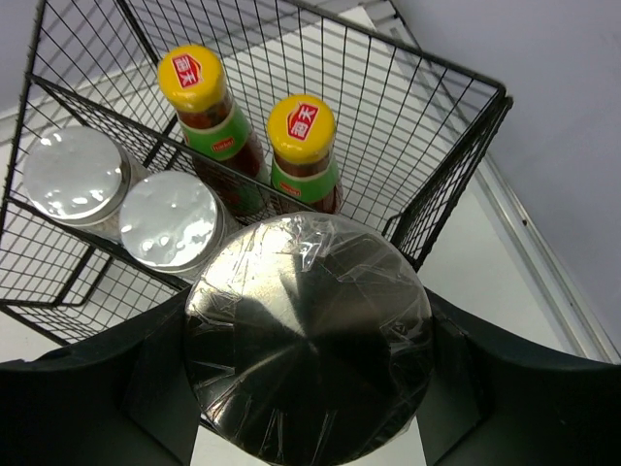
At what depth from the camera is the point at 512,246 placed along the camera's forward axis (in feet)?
1.307

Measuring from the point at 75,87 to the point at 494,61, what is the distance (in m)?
0.464

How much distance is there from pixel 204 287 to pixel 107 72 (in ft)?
1.440

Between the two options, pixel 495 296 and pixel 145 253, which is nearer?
pixel 145 253

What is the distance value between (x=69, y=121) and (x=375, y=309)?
0.461m

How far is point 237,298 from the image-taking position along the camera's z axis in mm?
103

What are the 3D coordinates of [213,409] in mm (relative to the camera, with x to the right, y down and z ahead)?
(-25, 47, 101)

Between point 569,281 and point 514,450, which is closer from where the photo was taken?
point 514,450

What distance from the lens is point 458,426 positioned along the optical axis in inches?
3.43

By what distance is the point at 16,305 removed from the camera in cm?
29.2

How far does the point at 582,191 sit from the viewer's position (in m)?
0.350

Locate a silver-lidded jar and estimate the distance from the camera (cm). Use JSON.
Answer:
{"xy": [310, 330], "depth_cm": 9.9}

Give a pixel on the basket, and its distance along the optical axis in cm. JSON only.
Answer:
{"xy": [456, 155], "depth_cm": 23.5}

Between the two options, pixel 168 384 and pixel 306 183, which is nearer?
pixel 168 384

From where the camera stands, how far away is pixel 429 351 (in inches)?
4.02

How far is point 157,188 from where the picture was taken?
0.706 feet

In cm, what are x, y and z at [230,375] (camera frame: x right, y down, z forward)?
(-2.0, 3.8, 10.1)

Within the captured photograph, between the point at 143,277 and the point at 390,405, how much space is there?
0.344 m

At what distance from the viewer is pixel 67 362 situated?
0.068m
